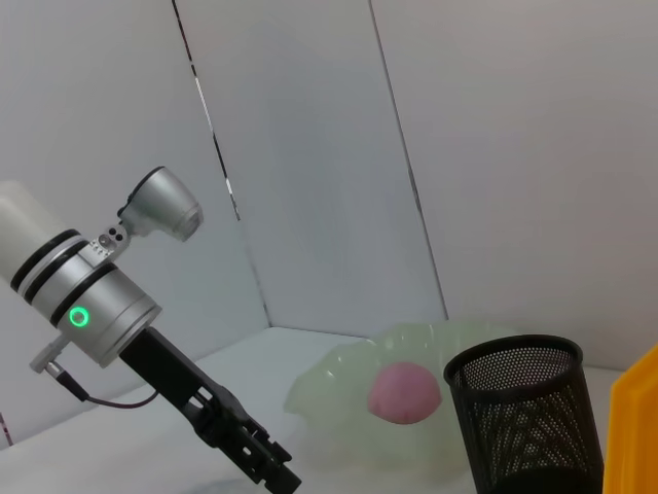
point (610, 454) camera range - 269 mm
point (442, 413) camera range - 524 mm
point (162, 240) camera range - 923 mm
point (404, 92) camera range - 645 mm
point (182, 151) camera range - 939 mm
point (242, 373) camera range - 822 mm
